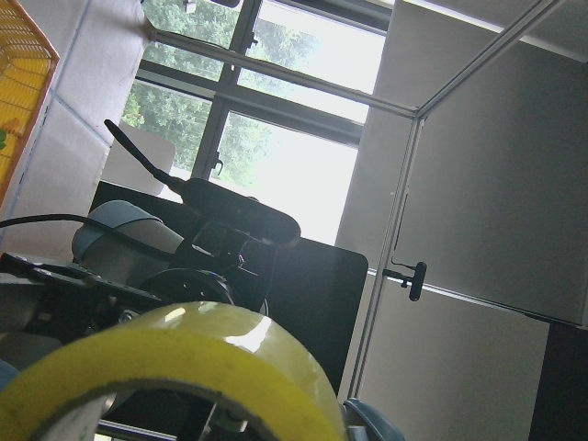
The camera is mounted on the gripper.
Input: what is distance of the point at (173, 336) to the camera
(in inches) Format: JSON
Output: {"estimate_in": 4.1}
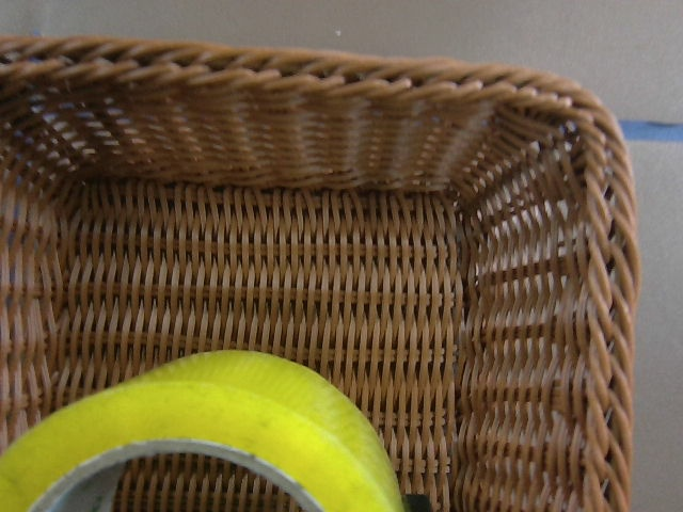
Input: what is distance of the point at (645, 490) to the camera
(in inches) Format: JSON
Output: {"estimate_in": 8.7}
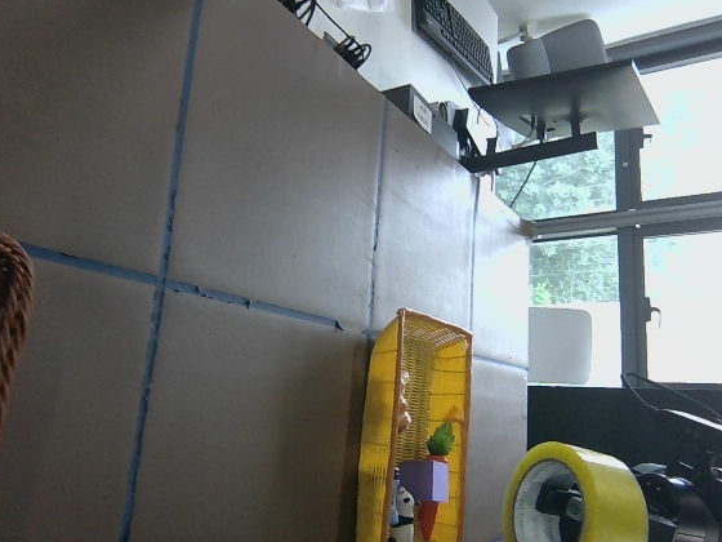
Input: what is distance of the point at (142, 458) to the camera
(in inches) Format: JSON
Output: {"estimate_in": 22.1}
